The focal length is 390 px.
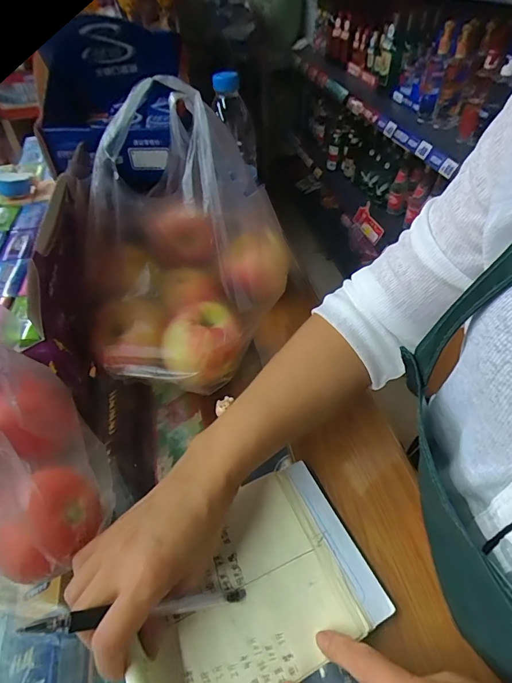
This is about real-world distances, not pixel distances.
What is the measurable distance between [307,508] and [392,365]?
0.464 feet

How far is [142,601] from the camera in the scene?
22.5 cm

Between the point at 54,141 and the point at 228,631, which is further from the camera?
the point at 54,141

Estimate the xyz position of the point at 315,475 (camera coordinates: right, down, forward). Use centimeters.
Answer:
(5.3, 12.0, 35.1)

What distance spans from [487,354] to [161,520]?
8.60 inches

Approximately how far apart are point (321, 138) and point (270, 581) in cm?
253.2

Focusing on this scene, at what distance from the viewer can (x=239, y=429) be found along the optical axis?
298mm

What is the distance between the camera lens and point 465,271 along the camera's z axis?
26.3 centimetres

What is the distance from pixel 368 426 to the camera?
38.5cm

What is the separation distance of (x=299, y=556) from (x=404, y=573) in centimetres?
8.2

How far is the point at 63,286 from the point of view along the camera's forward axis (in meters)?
0.388

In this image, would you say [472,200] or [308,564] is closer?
[472,200]

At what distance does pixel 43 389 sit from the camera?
282mm

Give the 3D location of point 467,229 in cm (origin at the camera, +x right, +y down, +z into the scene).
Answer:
(13.6, -7.2, 25.3)

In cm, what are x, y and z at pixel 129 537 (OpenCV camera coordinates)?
(-8.3, 12.8, 25.6)

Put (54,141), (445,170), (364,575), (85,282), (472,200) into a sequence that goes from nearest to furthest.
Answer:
(472,200)
(364,575)
(85,282)
(54,141)
(445,170)

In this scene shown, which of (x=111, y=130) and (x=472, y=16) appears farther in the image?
(x=472, y=16)

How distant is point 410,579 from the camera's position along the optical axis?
0.298 metres

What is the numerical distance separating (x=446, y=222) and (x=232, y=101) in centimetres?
37.8

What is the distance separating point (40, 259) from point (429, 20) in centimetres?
183.8

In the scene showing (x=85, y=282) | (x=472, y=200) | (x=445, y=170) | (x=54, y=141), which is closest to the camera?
(x=472, y=200)

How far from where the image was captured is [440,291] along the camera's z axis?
0.281 m
